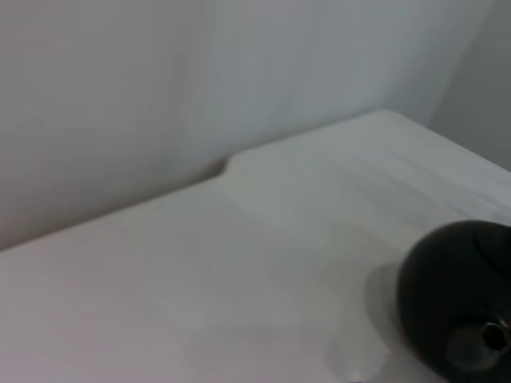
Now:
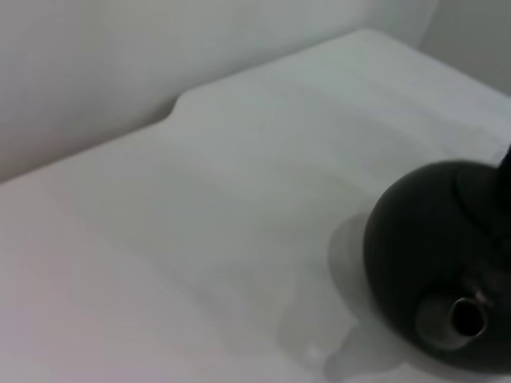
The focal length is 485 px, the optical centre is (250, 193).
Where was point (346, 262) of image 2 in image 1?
[380, 303]
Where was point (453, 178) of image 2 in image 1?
[475, 233]
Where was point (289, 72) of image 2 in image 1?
[321, 140]
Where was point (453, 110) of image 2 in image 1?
[464, 182]
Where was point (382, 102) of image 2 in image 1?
[401, 171]
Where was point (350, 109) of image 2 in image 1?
[375, 175]
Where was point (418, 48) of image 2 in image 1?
[429, 126]
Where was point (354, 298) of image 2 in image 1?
[387, 333]
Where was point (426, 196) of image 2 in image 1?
[453, 246]
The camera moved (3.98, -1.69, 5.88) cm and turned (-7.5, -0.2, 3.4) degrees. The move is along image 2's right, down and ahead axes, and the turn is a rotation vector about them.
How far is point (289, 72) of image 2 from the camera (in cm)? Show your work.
Match in image 1: (321, 140)
Lens distortion: small
Corrected for the turn = (321, 140) rotated by (7.5, 0.2, -3.4) degrees = (319, 70)
Parallax in x = 319 − 289 = 30 px
Pixels from centre = 319 − 250 = 69 px
Depth = (focal length × move right − pixels from centre × move ahead) / parallax = (485 × 3.98 − 69 × 5.88) / 30 = (1930.3 − 405.72) / 30 = 1524.58 / 30 = 50.8 cm
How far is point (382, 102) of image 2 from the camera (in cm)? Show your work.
Match in image 1: (401, 171)
Lens distortion: small
Corrected for the turn = (401, 171) rotated by (7.5, 0.2, -3.4) degrees = (402, 97)
Parallax in x = 402 − 382 = 20 px
Pixels from centre = 402 − 250 = 152 px
Depth = (focal length × move right − pixels from centre × move ahead) / parallax = (485 × 3.98 − 152 × 5.88) / 20 = (1930.3 − 893.76) / 20 = 1036.54 / 20 = 51.8 cm
